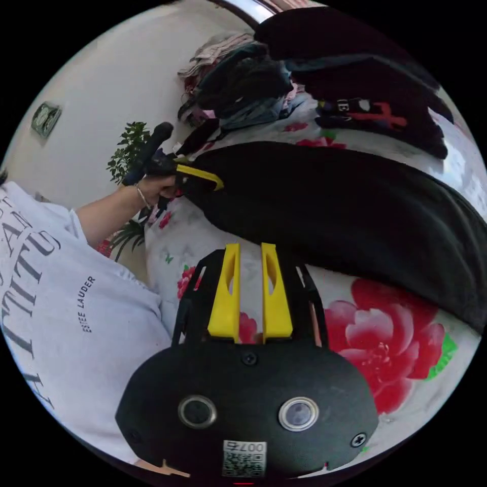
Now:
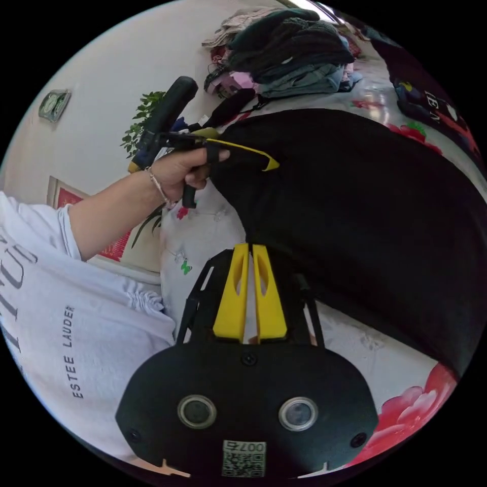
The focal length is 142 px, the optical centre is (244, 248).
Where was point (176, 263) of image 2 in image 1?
[161, 258]
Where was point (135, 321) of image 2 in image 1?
[131, 296]
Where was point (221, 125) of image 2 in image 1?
[191, 152]
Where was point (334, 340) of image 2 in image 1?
[256, 267]
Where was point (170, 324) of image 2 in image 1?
[158, 301]
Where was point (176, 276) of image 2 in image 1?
[162, 269]
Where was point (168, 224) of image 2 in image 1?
[151, 235]
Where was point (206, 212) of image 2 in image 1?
[182, 220]
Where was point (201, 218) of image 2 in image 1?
[178, 224]
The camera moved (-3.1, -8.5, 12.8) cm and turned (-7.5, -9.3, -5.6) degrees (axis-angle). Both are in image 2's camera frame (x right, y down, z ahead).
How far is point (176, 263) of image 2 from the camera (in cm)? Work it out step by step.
In image 1: (161, 258)
Lens distortion: too large to triangulate
Depth by eye ~ 34.5 cm
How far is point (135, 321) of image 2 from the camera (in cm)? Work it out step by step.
In image 1: (131, 296)
Lens distortion: too large to triangulate
Depth by eye ~ 20.2 cm
